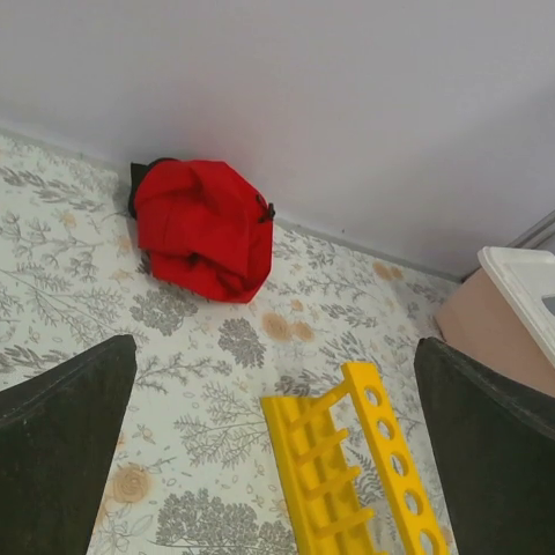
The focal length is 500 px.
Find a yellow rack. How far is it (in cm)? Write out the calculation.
Position in the image: (330, 519)
Edge pixels: (285, 501), (409, 453)
Size in pixels = sqrt((409 - 285)**2 + (501 - 453)**2) = 133 px
True size ~ 11.8 cm
Depth = focal length * true size / size in pixels = 500 * 11.8 / 133 = 44.4 cm
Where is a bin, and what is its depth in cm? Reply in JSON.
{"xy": [517, 318], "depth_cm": 65.2}
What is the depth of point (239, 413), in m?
0.473
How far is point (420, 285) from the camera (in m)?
0.856
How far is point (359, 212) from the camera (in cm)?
77.3
